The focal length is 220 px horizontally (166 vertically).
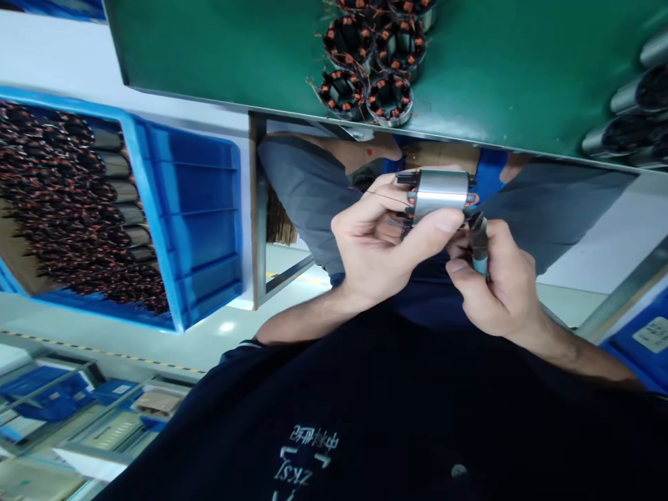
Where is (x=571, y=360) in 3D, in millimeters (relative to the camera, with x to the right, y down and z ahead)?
(242, 153, 175)

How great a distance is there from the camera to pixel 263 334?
0.339 m

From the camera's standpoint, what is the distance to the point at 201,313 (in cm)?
54.9

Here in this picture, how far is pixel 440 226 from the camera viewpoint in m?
0.106

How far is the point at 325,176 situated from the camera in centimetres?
43.1

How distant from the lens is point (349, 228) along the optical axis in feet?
0.532

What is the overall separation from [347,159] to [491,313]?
558 mm

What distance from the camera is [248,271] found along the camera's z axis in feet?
1.983

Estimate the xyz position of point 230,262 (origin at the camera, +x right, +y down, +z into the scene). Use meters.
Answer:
(-0.232, 0.038, 0.575)

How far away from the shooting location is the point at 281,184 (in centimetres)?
43.9

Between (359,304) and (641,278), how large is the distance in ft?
2.073

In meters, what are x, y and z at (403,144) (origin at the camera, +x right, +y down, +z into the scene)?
(0.285, -0.575, 0.857)

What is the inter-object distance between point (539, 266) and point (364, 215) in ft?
1.347

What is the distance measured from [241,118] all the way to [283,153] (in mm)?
100

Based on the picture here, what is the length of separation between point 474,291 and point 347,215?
0.394 feet

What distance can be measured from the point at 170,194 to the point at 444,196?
0.396 m

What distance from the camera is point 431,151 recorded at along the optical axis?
0.834m

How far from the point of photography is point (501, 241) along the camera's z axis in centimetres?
13.4
